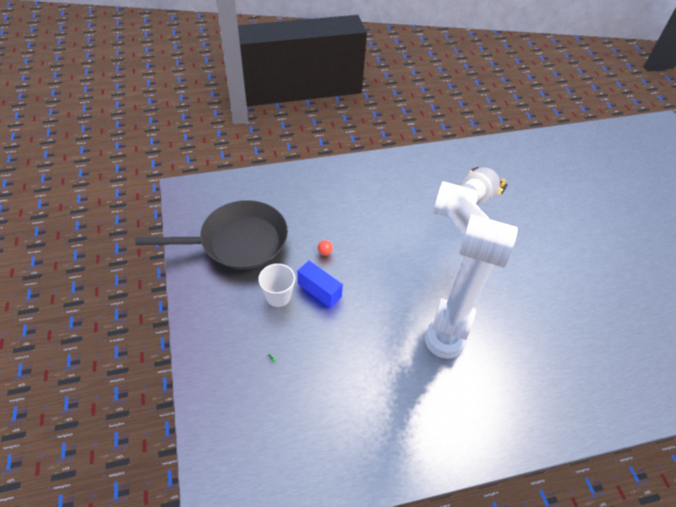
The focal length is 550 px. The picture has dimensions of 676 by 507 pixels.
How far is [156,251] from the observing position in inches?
92.20

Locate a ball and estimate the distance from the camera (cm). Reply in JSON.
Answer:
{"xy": [324, 248], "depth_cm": 149.2}

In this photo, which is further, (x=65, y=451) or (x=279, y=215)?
(x=65, y=451)

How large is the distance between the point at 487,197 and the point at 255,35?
1.84 m

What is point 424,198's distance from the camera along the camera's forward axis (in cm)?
167.5

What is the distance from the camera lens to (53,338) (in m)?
2.07

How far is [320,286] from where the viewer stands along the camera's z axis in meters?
1.39

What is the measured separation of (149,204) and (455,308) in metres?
1.77

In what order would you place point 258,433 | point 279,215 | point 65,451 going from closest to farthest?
1. point 258,433
2. point 279,215
3. point 65,451

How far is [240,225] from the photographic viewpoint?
1.57 metres

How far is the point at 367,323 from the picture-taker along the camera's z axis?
1396mm

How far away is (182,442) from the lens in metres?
1.19

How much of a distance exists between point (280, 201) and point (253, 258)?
22.8 cm

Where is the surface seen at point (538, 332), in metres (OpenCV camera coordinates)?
(0.514, 0.203, 1.400)

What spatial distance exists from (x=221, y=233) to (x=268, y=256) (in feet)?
0.52

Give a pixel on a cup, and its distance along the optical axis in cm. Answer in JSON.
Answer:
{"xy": [277, 283], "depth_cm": 144.0}

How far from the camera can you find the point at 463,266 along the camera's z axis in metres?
1.06

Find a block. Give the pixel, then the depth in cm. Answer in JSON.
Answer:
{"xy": [319, 284], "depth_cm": 138.9}

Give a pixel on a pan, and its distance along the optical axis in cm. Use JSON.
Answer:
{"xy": [237, 235], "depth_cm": 155.1}

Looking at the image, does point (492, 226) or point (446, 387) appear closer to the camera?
point (492, 226)

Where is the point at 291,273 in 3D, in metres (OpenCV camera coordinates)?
(-0.119, 0.051, 1.391)
